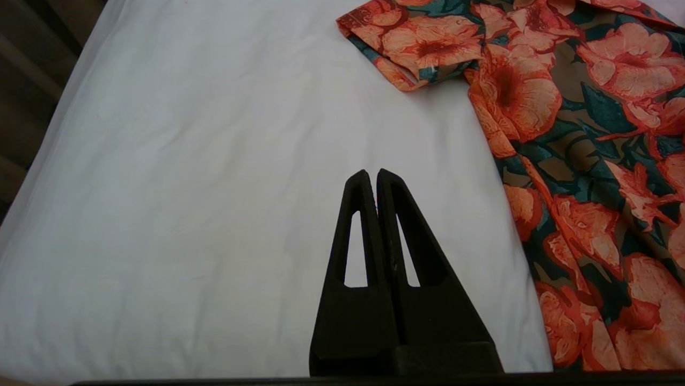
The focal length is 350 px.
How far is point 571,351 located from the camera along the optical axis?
248 mm

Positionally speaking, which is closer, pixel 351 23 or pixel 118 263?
pixel 118 263

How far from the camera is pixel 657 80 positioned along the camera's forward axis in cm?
33.4

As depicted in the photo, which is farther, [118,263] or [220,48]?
[220,48]

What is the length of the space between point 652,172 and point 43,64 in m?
1.506

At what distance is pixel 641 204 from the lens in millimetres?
274

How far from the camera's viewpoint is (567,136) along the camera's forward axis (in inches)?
11.60

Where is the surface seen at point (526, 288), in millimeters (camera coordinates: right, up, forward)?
(142, -74, 264)

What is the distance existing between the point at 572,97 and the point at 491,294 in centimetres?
21.0

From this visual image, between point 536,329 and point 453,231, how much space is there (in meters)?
0.093

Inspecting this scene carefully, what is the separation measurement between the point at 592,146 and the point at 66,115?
0.503m

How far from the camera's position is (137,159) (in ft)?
1.083

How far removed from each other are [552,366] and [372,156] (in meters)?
0.218

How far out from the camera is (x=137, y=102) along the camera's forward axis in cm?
36.4

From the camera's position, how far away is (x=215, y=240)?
29.2 cm

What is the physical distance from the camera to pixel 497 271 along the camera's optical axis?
10.65 inches

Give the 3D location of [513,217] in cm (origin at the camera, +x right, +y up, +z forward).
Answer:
(14.1, -2.0, 28.6)

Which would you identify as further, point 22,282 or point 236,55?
point 236,55

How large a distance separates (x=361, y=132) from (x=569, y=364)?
0.827ft

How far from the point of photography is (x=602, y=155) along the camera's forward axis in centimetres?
30.7

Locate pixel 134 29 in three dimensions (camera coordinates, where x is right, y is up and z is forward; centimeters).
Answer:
(-25.1, 19.7, 41.9)
